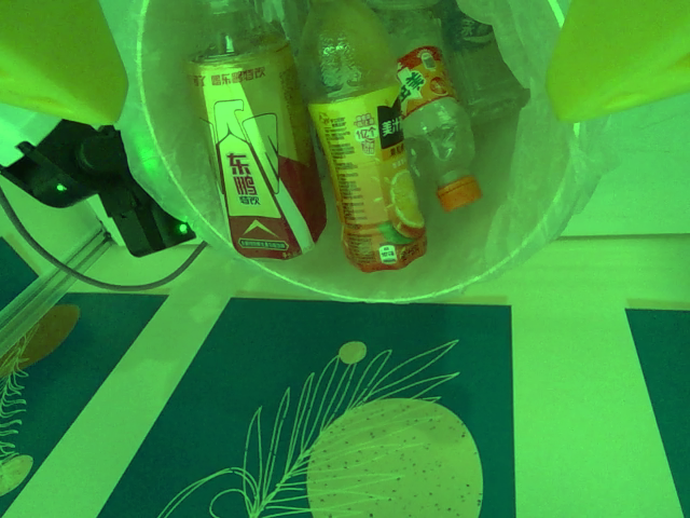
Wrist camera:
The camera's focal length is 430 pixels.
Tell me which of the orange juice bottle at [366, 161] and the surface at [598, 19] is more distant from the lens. orange juice bottle at [366, 161]
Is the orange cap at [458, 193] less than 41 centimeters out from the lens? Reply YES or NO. YES.
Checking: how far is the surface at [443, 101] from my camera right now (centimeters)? 29.3
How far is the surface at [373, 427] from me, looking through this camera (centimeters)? 45.3
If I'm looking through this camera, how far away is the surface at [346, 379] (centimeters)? 50.8
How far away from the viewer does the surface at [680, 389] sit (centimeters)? 40.8
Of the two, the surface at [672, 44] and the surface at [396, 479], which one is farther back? surface at [396, 479]
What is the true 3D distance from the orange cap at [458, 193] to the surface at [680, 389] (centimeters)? 31.7
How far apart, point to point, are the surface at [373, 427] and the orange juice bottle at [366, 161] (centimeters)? 30.1
